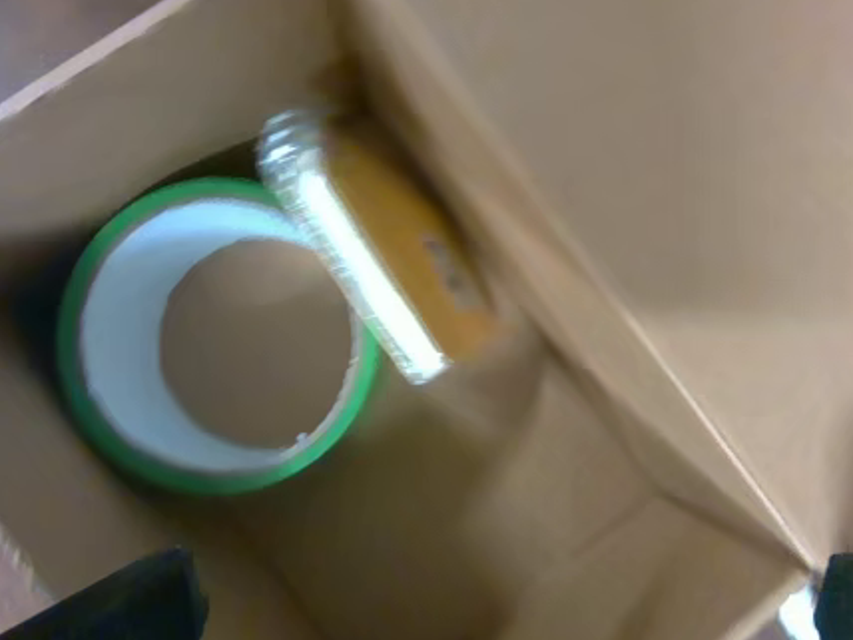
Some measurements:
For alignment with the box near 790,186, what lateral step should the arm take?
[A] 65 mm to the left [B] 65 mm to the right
B
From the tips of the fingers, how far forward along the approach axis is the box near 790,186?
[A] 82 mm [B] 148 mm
A
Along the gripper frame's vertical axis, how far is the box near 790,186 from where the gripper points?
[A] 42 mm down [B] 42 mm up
B
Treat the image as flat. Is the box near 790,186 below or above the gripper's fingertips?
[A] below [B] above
B
